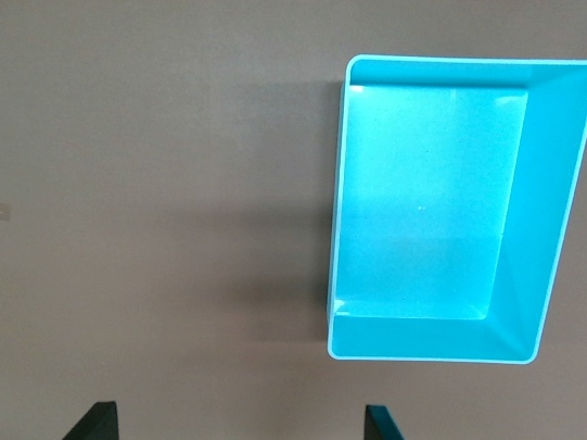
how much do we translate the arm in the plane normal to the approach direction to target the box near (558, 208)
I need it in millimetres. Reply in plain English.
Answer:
The end effector points straight at the box near (558, 208) after shifting 316 millimeters to the right and 85 millimeters up.
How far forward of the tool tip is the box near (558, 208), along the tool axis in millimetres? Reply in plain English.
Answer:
The forward offset of the box near (558, 208) from the gripper's fingertips along the approach axis is 286 millimeters.
